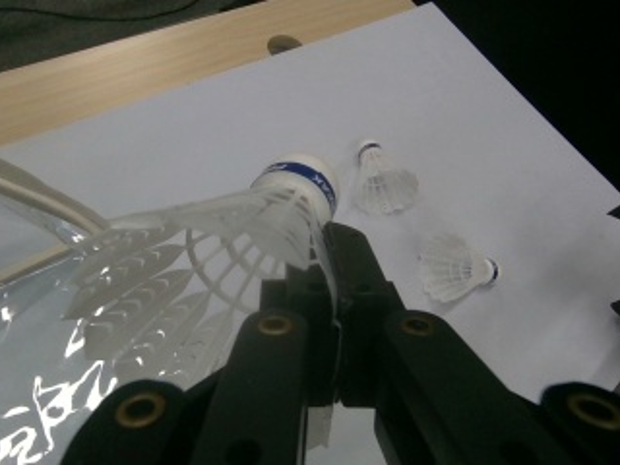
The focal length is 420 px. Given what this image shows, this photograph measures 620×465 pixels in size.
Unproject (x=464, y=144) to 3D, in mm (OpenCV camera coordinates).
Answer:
(185, -106, 519)

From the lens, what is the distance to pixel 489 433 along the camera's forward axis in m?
0.050

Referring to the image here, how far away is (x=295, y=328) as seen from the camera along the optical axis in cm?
7.2

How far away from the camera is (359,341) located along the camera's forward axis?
80 millimetres

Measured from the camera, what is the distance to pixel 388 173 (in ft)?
1.421

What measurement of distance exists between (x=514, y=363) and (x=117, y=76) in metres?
0.501

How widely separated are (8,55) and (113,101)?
1015 mm

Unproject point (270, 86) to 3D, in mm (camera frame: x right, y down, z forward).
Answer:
(-45, -165, 471)

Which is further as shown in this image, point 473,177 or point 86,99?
point 473,177

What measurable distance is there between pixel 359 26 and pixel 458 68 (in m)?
0.147

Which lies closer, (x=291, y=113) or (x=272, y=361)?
(x=272, y=361)

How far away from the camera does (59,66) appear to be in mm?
425

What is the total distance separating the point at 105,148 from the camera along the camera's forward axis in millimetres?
383

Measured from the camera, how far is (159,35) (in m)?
0.482

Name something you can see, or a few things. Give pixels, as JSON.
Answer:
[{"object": "shuttlecock", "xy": [278, 206]}]

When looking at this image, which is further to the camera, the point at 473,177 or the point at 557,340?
the point at 473,177

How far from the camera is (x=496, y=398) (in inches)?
2.21
